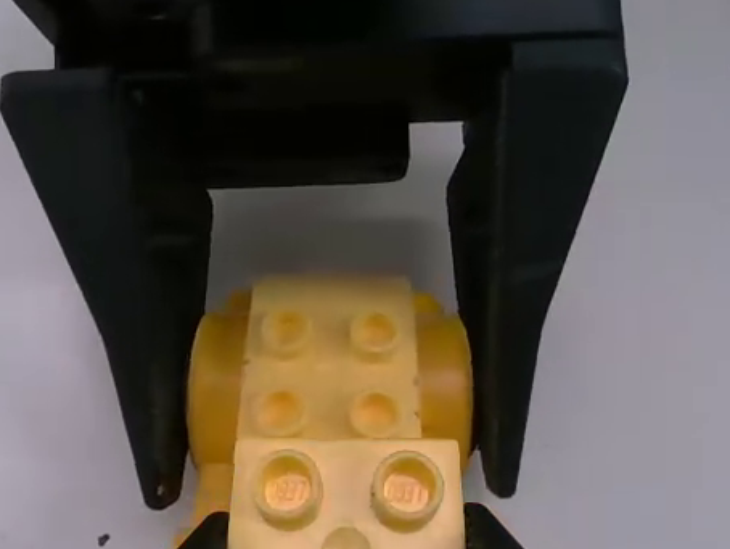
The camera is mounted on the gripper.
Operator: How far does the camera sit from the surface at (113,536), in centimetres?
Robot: 12.8cm
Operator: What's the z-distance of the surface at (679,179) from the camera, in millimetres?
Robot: 199mm
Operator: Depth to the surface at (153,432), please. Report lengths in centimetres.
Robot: 11.1cm
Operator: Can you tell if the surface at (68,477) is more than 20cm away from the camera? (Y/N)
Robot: N
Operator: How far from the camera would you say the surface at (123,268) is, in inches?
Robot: 4.1in
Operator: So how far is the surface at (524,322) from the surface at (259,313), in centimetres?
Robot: 4.7cm
